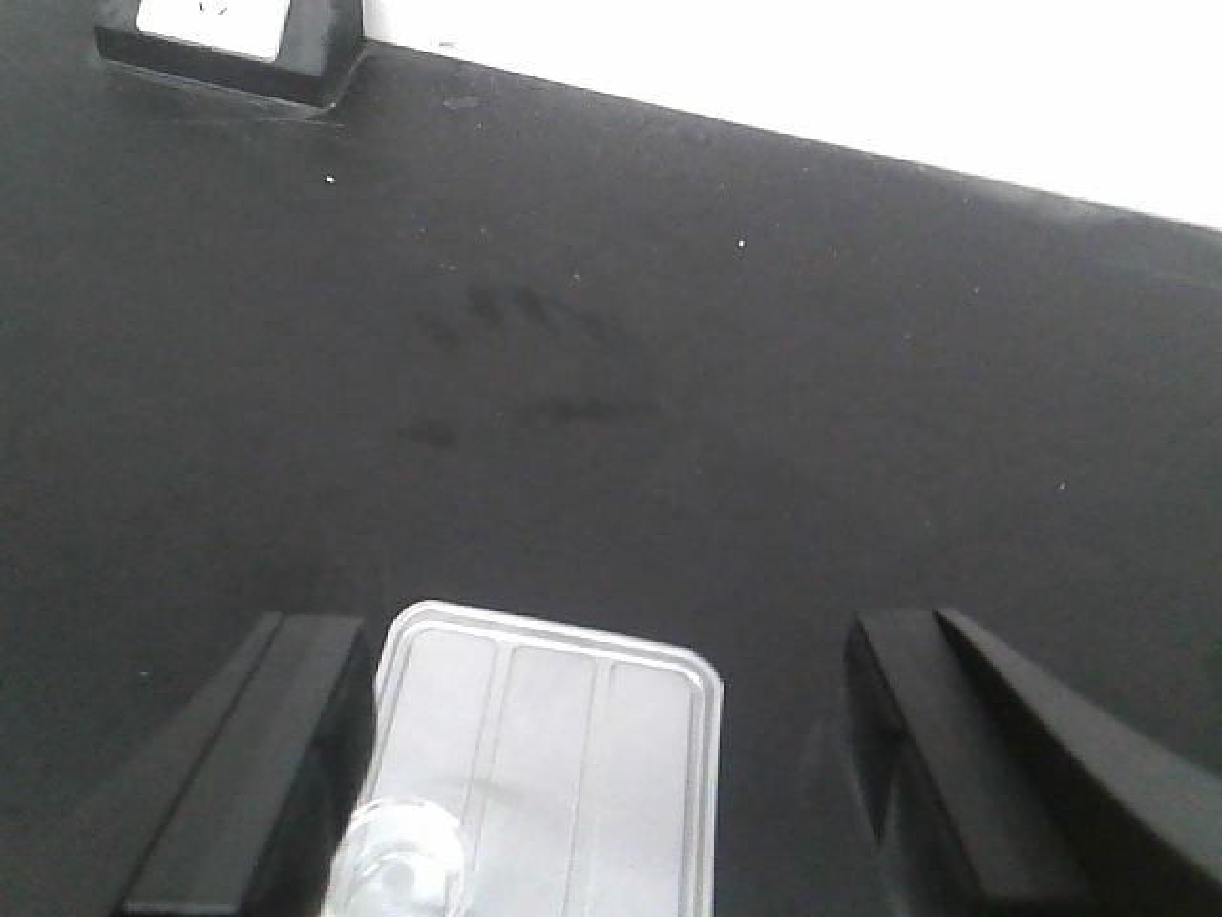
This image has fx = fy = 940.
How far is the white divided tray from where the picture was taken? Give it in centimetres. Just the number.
39.3
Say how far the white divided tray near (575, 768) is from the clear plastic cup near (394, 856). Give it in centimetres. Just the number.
7.8
